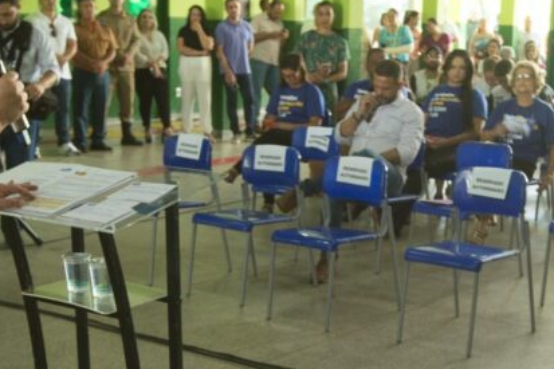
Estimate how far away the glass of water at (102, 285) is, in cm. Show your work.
Opposite edges: (94, 256), (106, 314)
Real size ≈ 15.6 cm
Size in pixels = sqrt((106 - 94)^2 + (314 - 256)^2) = 59 px
Focal length ≈ 990 px
Depth = focal length * real size / size in pixels = 990 * 15.6 / 59 = 261.8 cm
